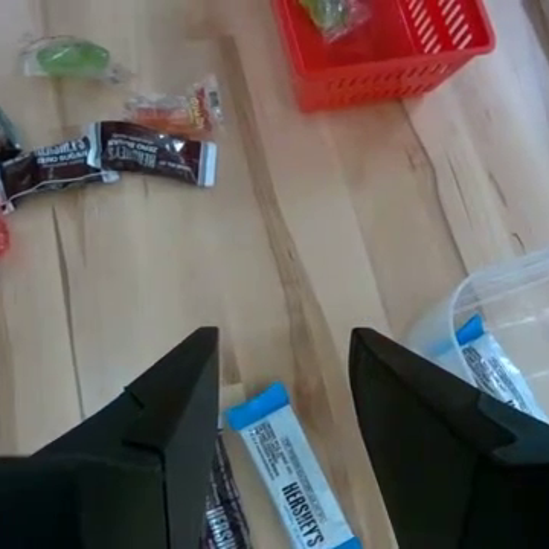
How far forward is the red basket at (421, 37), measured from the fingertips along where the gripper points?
25.4 centimeters or so.
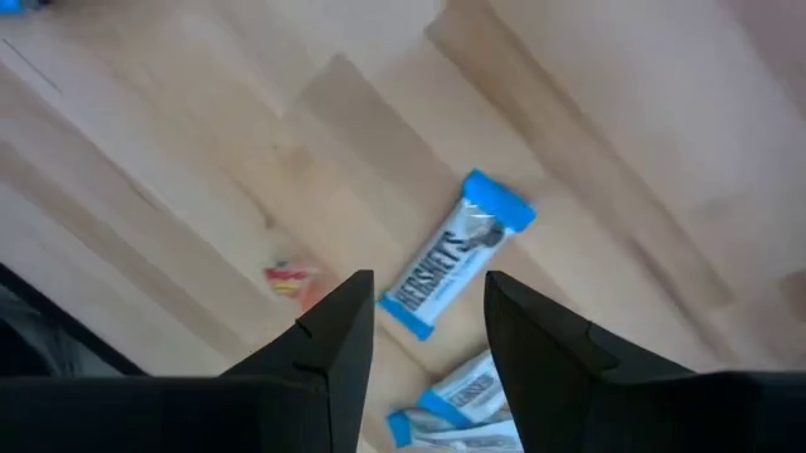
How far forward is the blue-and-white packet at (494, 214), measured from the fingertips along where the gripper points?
7.8 centimeters or so.
